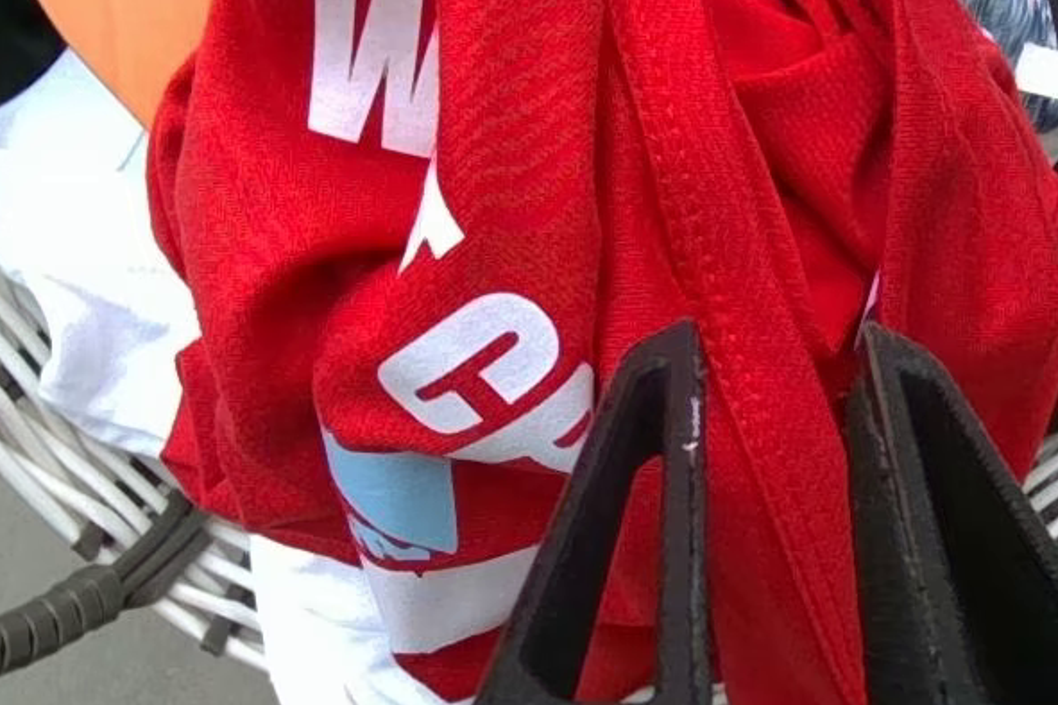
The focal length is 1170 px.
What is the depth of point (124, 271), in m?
0.258
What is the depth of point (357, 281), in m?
0.158
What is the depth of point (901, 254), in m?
0.165
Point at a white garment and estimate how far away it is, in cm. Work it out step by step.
Location: (54, 149)
Opposite edges: (37, 82), (140, 454)
Apparent size = sqrt((140 - 37)^2 + (454 - 82)^2) = 386 px
Real size ≈ 8.8 cm
Depth = focal length * real size / apparent size = 1170 * 8.8 / 386 = 26.7 cm
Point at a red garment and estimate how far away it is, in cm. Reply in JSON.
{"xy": [738, 154], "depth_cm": 15.4}
